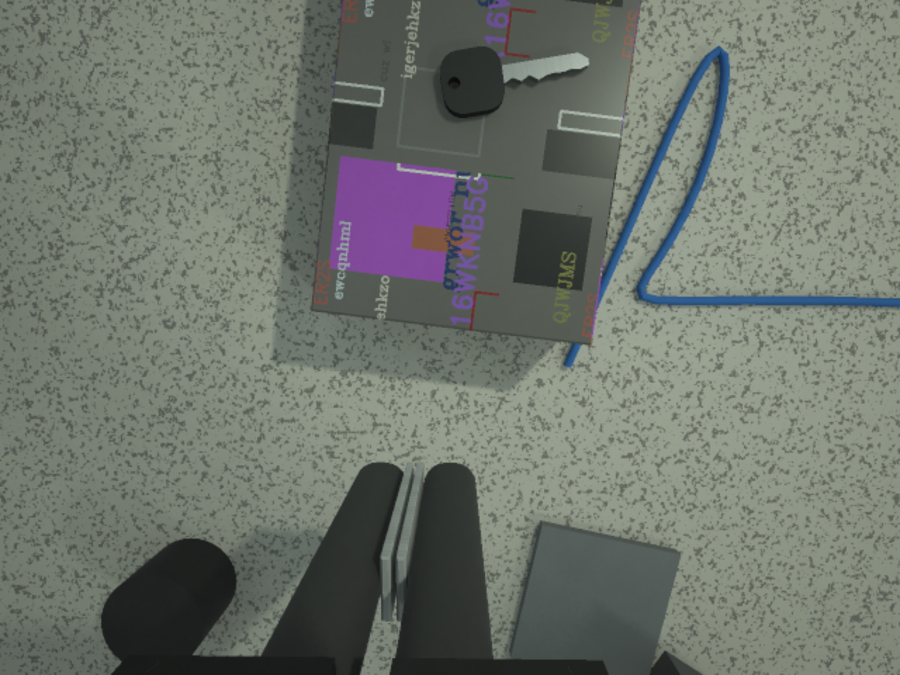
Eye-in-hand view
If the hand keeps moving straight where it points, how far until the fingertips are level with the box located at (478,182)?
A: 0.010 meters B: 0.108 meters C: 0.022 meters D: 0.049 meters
D
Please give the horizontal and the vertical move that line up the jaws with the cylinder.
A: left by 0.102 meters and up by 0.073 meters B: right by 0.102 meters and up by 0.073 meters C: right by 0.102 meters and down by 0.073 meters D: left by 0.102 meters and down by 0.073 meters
D
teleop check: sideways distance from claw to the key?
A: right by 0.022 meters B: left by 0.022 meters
A
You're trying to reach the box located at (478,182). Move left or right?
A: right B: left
A
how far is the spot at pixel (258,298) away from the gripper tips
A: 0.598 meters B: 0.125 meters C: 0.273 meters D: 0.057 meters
B
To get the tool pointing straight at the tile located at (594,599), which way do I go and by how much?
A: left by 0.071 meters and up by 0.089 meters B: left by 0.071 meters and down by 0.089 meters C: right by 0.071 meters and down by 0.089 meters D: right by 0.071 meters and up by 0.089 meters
C
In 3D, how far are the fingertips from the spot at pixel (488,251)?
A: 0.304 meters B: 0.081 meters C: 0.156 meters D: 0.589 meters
B
